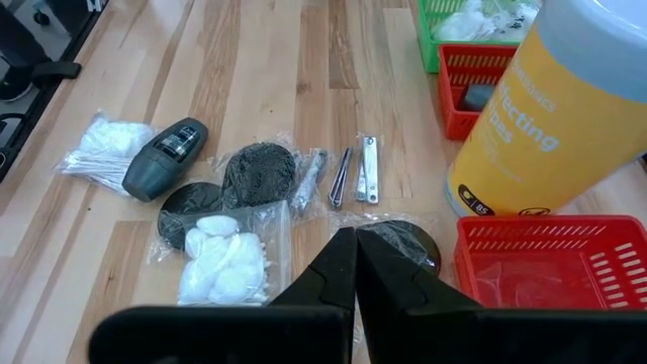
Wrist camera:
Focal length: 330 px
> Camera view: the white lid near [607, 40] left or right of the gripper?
right
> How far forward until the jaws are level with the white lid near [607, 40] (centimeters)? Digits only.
7.9
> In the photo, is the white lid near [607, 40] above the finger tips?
yes
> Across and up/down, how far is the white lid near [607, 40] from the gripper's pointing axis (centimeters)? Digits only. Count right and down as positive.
[12.7, -6.5]
